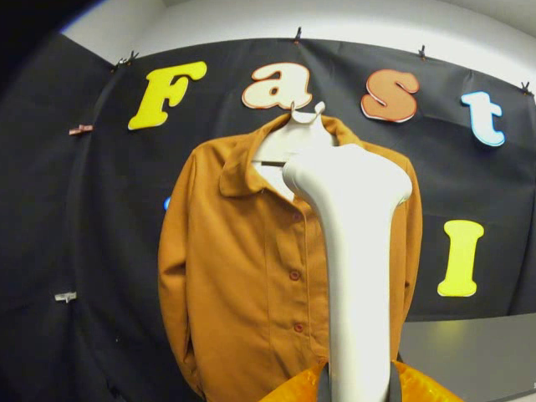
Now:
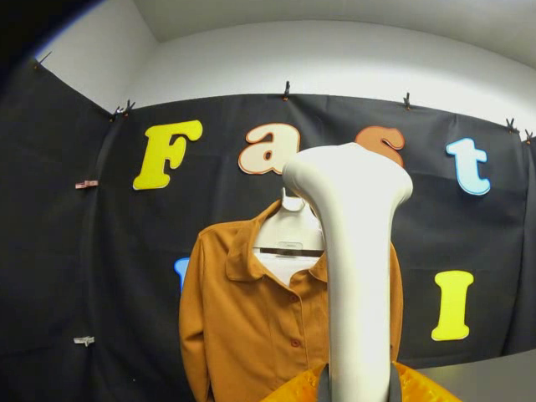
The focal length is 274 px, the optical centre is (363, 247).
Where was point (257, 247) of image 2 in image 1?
[258, 161]
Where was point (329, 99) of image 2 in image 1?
[341, 44]
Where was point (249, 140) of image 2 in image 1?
[255, 78]
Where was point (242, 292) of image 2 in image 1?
[236, 211]
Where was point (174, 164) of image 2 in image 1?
[173, 102]
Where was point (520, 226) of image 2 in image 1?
[532, 185]
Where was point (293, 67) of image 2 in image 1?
[306, 18]
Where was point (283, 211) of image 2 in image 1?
[291, 123]
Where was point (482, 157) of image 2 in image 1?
[497, 111]
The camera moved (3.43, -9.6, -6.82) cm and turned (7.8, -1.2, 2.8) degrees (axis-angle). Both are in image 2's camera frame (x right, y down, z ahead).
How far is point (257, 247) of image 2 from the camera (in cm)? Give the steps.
Same point in image 1: (258, 161)
Lens distortion: too large to triangulate
Estimated depth: about 49.4 cm
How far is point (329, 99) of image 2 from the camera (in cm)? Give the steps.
Same point in image 1: (341, 44)
Lens distortion: too large to triangulate
Estimated depth: about 95.5 cm
